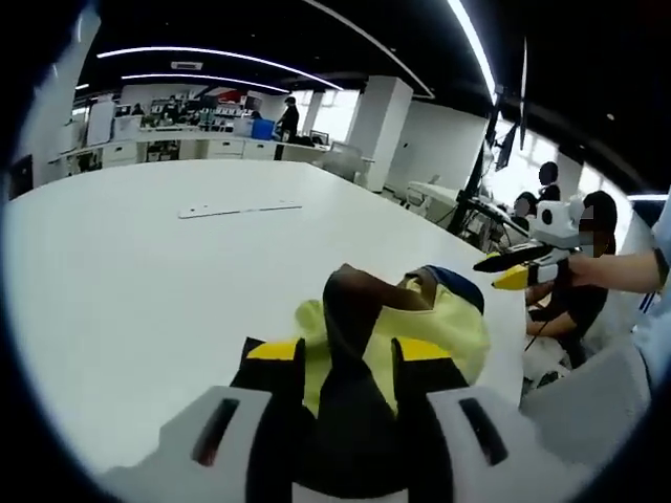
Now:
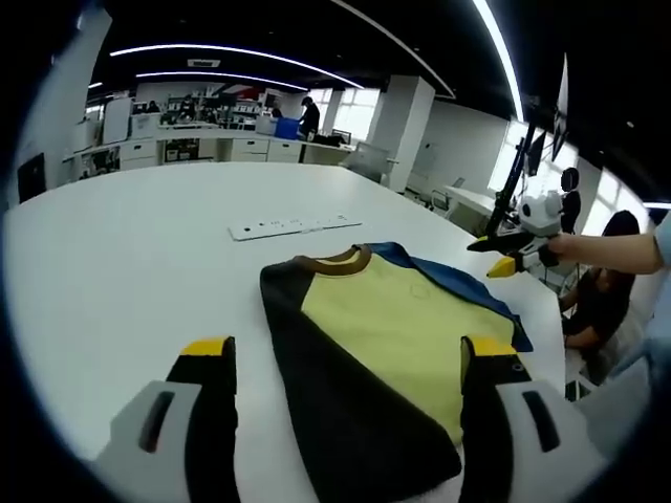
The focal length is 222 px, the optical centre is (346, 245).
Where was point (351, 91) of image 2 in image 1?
[331, 93]
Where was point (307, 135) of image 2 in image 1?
[282, 136]
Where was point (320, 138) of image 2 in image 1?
[295, 139]
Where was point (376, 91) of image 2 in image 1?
[356, 93]
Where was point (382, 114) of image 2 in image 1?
[359, 115]
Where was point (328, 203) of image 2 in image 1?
[277, 191]
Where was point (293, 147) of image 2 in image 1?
[267, 147]
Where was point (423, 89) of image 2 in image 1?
[400, 90]
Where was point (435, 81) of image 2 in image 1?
[413, 81]
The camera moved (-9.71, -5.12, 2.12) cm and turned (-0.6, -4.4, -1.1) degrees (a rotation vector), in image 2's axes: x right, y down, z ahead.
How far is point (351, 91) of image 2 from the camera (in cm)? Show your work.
Match in image 1: (331, 93)
Lens distortion: too large to triangulate
Depth by eye ≈ 513.6 cm
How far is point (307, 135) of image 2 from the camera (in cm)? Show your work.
Match in image 1: (282, 136)
Lens distortion: too large to triangulate
Depth by eye ≈ 229.3 cm
